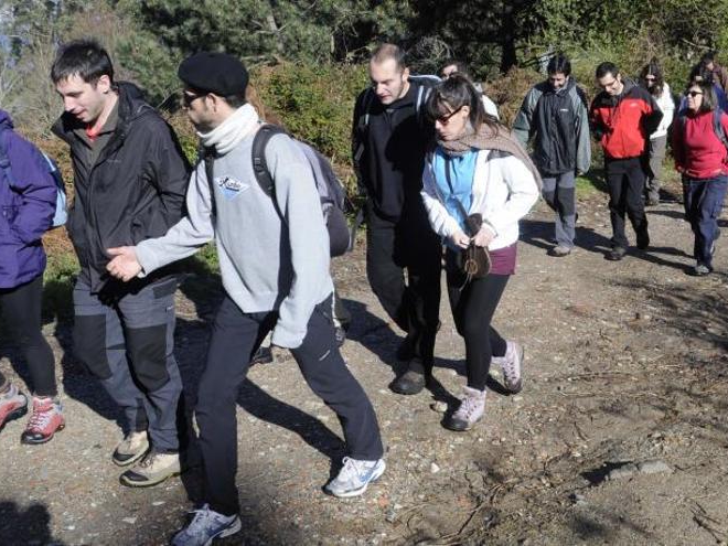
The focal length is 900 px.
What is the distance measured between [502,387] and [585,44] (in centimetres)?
1285

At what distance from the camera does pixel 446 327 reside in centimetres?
638

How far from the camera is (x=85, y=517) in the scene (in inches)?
159

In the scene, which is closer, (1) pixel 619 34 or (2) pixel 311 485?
(2) pixel 311 485

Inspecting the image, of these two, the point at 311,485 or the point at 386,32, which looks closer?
the point at 311,485

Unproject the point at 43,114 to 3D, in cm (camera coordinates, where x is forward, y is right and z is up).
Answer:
(2812, -979, 486)

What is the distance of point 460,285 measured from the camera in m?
4.60

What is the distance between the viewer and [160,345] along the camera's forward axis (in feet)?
13.4

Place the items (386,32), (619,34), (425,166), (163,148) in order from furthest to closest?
(386,32) → (619,34) → (425,166) → (163,148)

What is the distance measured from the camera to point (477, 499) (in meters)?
4.08

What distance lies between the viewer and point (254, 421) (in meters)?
4.92

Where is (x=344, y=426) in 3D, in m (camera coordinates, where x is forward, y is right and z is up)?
(3.95, -0.08, -0.67)

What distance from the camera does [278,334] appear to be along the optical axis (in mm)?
3444

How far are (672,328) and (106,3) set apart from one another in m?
33.4

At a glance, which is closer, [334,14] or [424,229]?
[424,229]

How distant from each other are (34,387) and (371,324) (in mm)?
2476

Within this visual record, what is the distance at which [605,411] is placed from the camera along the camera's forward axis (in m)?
4.90

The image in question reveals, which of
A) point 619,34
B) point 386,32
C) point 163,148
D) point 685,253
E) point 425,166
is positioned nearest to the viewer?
point 163,148

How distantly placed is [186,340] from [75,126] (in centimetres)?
265

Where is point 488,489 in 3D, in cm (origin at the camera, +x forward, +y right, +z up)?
(416, 58, -100)

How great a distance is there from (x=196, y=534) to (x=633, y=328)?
384 centimetres

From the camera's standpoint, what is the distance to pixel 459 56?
20510mm

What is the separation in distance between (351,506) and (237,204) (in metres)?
1.47
